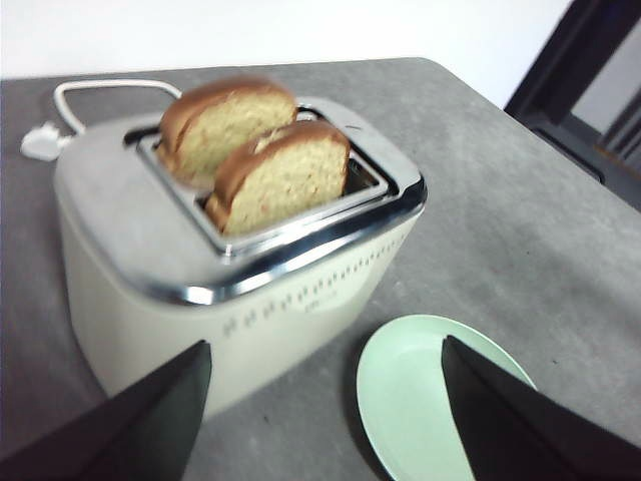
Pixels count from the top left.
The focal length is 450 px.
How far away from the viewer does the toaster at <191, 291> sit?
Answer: 9.1 in
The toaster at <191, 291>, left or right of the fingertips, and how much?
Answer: left: 2.8 in
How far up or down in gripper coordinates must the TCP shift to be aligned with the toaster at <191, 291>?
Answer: down: 1.3 in
